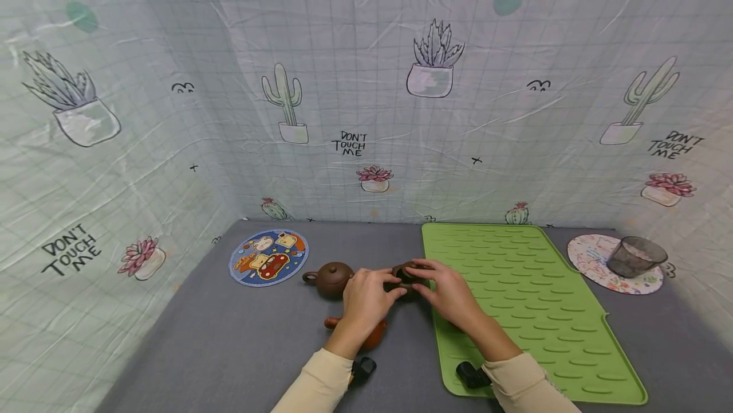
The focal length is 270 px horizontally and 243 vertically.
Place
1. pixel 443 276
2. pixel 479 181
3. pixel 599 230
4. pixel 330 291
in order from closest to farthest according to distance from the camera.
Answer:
1. pixel 443 276
2. pixel 330 291
3. pixel 479 181
4. pixel 599 230

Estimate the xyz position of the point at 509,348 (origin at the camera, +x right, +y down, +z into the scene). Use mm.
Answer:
(193, 212, 371)

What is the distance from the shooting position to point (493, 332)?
386mm

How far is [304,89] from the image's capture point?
1.582 ft

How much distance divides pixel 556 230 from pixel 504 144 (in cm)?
34.0

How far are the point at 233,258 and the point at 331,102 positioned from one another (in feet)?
1.478

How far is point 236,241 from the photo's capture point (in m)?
0.678

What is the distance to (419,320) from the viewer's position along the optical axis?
0.512 m

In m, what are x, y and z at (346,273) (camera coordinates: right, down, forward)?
(-0.047, 0.145, 0.545)

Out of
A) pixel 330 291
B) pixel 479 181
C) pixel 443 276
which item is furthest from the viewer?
pixel 479 181

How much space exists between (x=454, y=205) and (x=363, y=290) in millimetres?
355

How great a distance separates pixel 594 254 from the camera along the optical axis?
2.042 feet

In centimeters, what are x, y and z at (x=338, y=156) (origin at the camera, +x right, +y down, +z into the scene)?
(-6.6, -12.5, 58.2)

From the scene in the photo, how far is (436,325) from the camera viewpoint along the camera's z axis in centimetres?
49.4

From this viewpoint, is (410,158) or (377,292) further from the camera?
(410,158)

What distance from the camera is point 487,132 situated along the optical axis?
0.517 metres

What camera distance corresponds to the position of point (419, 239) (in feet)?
2.202

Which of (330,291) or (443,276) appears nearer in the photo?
(443,276)

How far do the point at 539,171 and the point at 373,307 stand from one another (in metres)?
0.472

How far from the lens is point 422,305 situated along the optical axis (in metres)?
0.534

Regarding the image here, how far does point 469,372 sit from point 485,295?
181mm

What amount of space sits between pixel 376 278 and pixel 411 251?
200mm

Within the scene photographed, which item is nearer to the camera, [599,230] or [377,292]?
[377,292]
